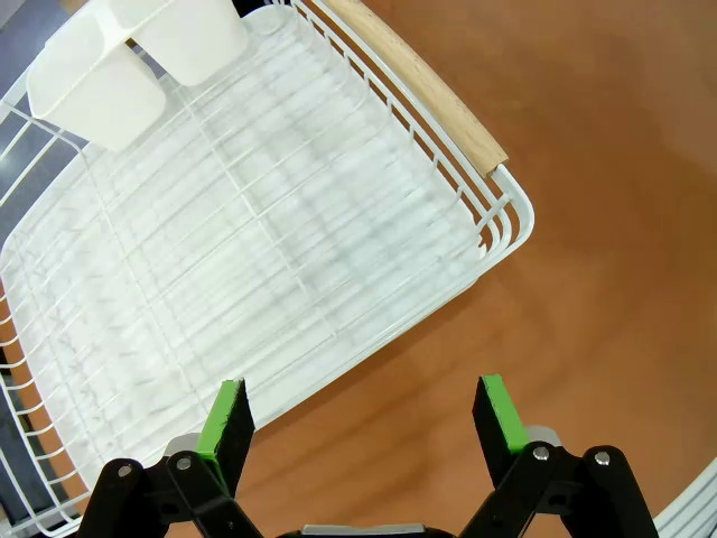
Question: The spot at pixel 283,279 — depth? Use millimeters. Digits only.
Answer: 304

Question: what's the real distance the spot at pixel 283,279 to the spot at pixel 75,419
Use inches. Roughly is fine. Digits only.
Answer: 10

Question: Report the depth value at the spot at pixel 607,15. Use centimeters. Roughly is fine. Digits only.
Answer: 29

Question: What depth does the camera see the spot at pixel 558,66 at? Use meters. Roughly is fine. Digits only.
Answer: 0.29

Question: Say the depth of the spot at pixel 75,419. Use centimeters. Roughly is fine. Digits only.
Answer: 32

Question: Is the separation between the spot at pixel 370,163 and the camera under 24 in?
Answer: yes

